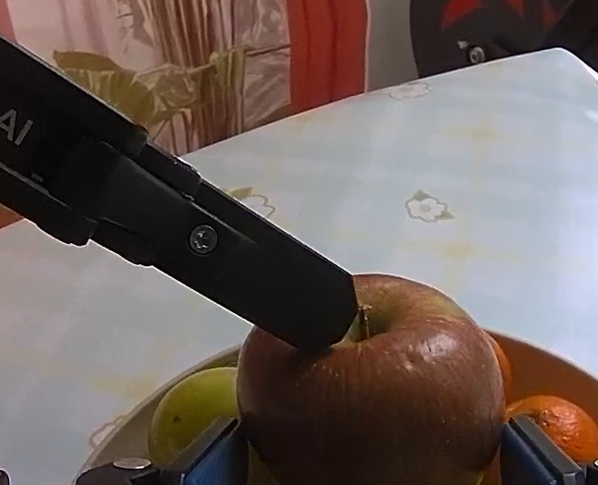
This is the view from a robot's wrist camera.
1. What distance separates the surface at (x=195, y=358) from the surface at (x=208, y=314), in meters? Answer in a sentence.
The surface at (x=208, y=314) lies at a distance from the surface at (x=195, y=358) of about 0.027 meters.
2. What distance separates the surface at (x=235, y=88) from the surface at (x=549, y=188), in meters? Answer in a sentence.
The surface at (x=549, y=188) lies at a distance from the surface at (x=235, y=88) of about 0.465 meters.
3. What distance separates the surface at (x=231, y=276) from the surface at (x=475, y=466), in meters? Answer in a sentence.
The surface at (x=475, y=466) lies at a distance from the surface at (x=231, y=276) of about 0.058 meters.
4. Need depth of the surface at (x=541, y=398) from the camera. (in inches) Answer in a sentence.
The distance from the camera to the surface at (x=541, y=398) is 7.8 inches.
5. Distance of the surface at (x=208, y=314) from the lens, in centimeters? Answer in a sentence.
In this image, the depth of the surface at (x=208, y=314) is roughly 29.3 centimeters.
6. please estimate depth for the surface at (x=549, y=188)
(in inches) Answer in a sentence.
The surface at (x=549, y=188) has a depth from the camera of 13.4 inches.
